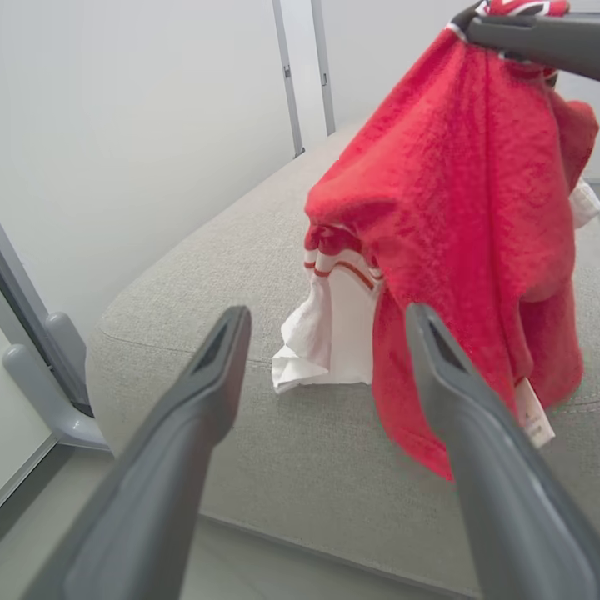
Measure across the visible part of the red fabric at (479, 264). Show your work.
Real span ≈ 15.3 cm
Edge pixels: (343, 153), (577, 344)
Span in the image = √((577 − 343)² + (344 − 153)²) = 302 px
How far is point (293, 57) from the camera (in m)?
1.323
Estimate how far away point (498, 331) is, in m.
0.183
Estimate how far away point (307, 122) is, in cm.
144.3
